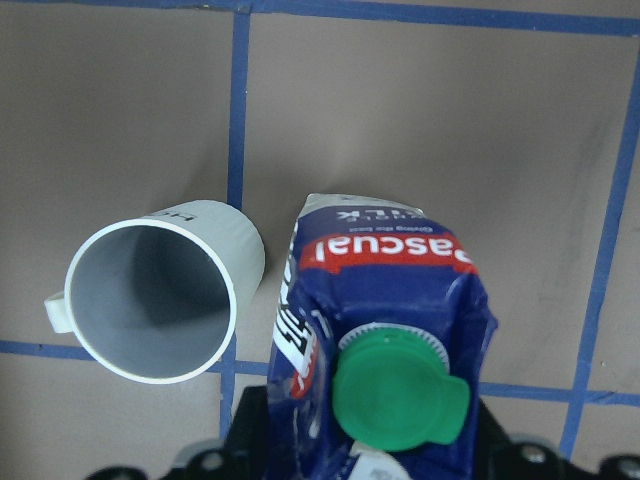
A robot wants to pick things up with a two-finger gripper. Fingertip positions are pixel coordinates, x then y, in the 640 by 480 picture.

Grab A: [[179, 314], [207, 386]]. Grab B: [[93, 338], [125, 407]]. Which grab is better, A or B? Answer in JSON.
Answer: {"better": "A", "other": "misses"}

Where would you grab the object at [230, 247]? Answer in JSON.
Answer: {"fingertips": [[212, 305], [263, 329]]}

